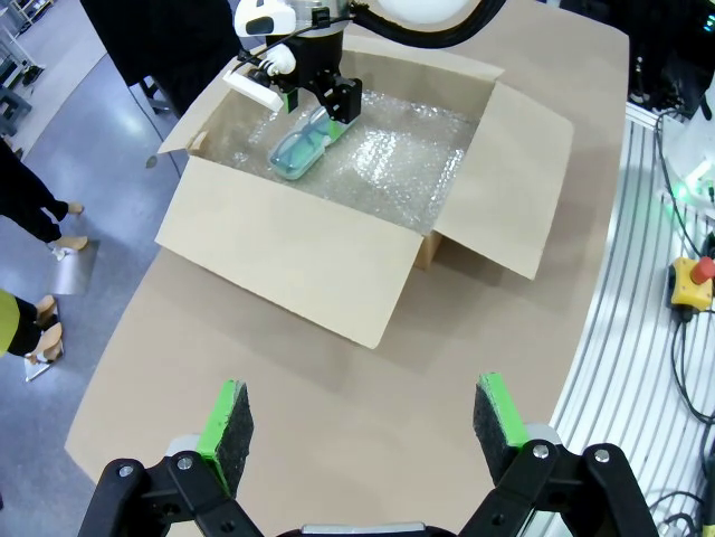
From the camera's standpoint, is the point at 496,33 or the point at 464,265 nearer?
the point at 464,265

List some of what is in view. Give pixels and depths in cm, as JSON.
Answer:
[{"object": "box", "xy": [291, 252], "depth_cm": 44.9}]

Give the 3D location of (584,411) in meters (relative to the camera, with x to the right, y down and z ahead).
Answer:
(0.351, 0.210, 0.532)

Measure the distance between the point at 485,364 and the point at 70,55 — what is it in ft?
12.236

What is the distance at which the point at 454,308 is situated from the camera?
0.484 metres

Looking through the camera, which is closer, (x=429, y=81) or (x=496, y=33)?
(x=429, y=81)

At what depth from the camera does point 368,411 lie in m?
0.454

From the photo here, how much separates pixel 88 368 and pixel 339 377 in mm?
1508

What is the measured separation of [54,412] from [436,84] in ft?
6.292

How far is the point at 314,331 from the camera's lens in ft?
1.636

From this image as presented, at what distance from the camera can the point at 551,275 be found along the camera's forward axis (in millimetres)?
479

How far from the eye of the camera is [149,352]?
52.0cm

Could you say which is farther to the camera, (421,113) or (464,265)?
(421,113)

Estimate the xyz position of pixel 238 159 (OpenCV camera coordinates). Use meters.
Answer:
(-0.186, -0.180, 0.600)

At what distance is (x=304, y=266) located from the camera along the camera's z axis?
44.2cm

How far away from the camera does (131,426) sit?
0.483 metres

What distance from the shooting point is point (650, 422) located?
1.636ft

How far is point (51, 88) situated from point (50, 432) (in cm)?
254.9
